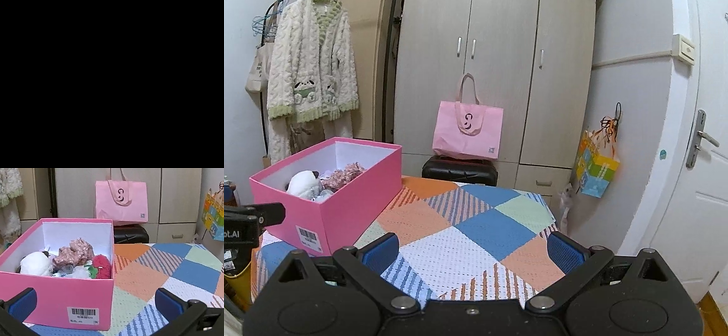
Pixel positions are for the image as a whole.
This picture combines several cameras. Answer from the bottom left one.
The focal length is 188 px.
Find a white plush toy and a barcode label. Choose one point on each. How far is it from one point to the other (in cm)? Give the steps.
White plush toy: pixel (36, 264), depth ≈ 36.1 cm
Barcode label: pixel (83, 316), depth ≈ 27.9 cm
Difference in the image plane ≈ 12.1 cm
Depth difference = 36.1 - 27.9 = 8.2 cm
Total distance = √(difference in the image plane² + depth difference²) = √(12.1² + 8.2²) = 14.6 cm
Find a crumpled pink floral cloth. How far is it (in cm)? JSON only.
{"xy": [75, 254], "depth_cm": 39.8}
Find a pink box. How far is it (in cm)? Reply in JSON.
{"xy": [51, 292], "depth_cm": 26.3}
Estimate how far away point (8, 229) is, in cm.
120.8
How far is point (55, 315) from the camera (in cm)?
28.5
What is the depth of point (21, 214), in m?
1.292
